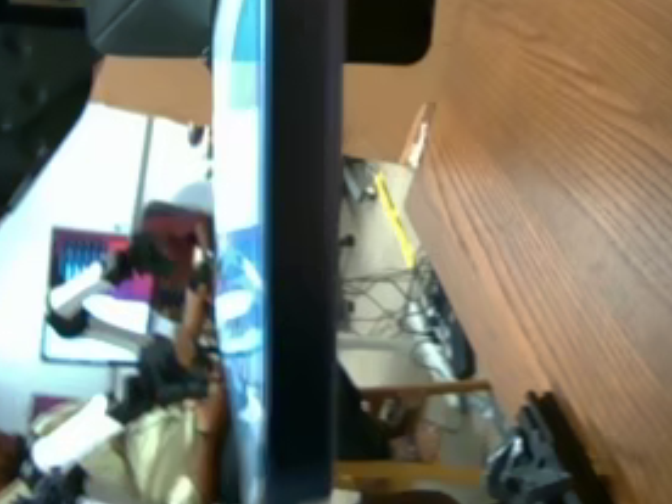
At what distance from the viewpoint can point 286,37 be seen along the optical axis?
0.240ft

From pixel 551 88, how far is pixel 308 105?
1.936ft

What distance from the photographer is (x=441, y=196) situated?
825 millimetres

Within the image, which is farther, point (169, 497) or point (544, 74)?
point (169, 497)

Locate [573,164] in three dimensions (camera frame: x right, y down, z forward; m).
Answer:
(0.178, -0.066, 0.574)

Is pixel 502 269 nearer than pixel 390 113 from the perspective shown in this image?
Yes

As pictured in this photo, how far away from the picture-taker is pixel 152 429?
1.756 meters

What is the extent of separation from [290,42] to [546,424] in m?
0.495

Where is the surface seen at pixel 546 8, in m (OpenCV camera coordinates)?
(0.180, -0.207, 0.652)

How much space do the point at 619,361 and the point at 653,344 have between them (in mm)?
35

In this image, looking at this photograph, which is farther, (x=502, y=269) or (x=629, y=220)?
(x=502, y=269)

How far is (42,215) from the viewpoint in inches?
146.56

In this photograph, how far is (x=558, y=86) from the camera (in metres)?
0.611

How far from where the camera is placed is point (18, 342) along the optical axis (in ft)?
12.070

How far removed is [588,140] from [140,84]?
0.495 m

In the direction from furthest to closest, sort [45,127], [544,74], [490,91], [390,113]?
[390,113], [490,91], [544,74], [45,127]

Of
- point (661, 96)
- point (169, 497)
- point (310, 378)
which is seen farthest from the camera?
point (169, 497)

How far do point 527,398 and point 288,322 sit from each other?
50.9 cm

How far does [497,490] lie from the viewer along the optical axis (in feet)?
1.792

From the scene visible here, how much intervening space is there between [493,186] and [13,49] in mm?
528

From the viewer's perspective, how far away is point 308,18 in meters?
0.073

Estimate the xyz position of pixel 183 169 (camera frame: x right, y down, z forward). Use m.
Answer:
(-0.685, -0.384, 3.770)

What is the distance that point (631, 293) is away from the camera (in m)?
0.483
